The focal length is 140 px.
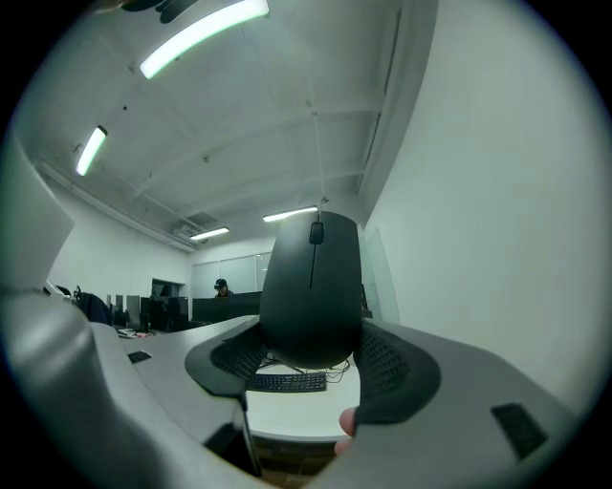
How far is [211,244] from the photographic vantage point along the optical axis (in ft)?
15.878

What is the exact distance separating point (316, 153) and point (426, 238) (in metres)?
2.881

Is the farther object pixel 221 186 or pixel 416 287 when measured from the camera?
pixel 221 186

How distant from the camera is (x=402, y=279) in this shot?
2.058 metres

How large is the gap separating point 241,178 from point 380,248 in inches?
146.32

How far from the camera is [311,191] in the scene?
429.0 centimetres

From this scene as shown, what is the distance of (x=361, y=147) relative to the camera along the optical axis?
2.971 meters

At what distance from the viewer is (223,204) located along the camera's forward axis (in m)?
4.203

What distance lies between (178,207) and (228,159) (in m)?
2.674

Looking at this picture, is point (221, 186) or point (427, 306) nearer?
point (427, 306)

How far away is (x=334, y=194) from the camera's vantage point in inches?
184.02

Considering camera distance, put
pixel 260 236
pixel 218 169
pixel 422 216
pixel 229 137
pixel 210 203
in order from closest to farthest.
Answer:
pixel 422 216 → pixel 229 137 → pixel 218 169 → pixel 210 203 → pixel 260 236

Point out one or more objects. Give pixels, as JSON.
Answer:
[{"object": "dark grey mouse", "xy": [313, 292]}]

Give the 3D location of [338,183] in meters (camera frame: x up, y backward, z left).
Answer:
(1.888, -4.231, -0.985)

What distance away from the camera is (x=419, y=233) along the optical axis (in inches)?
60.04

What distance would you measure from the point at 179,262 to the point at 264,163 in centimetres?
489.4

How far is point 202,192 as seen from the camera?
3.451 m

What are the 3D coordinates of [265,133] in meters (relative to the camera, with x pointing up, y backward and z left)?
(2.167, -2.341, 0.811)
